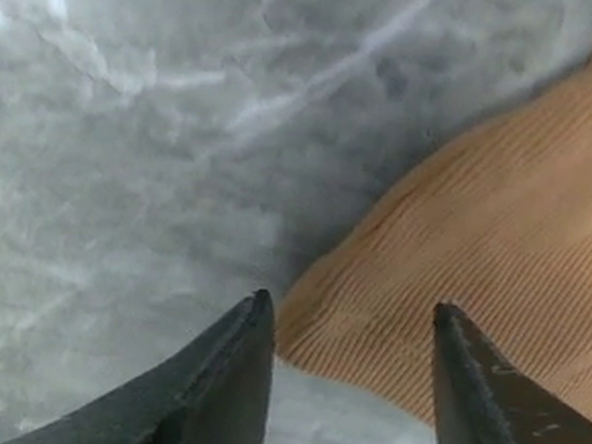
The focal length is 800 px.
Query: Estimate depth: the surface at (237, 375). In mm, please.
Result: Roughly 111 mm.
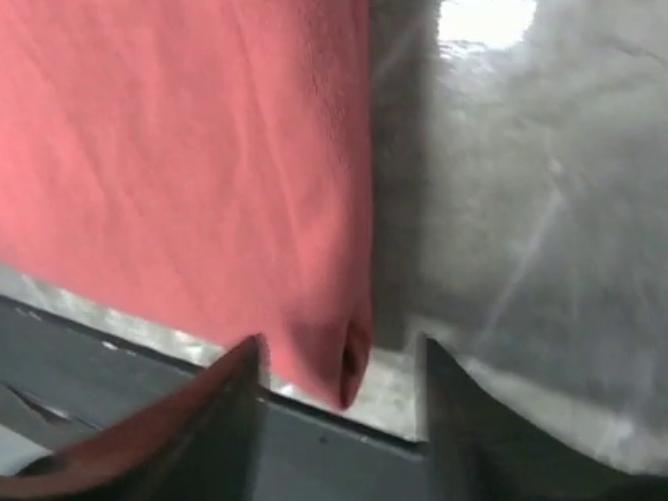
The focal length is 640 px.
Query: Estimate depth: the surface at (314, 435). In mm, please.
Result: Roughly 207 mm.
